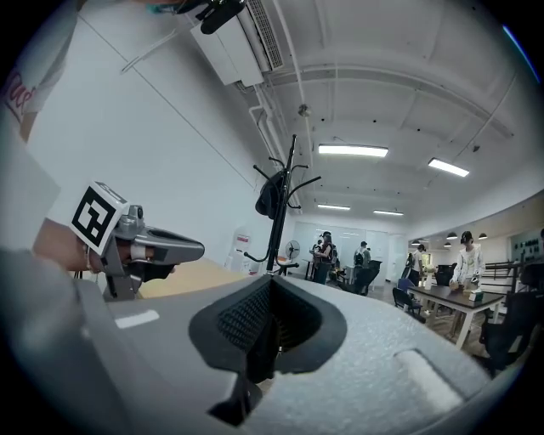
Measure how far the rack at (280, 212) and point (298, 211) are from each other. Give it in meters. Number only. 4.95
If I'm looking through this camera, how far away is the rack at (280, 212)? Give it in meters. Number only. 0.66
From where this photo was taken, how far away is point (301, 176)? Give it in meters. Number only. 4.37
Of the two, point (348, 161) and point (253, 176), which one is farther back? point (348, 161)
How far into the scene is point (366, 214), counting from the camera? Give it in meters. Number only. 4.62
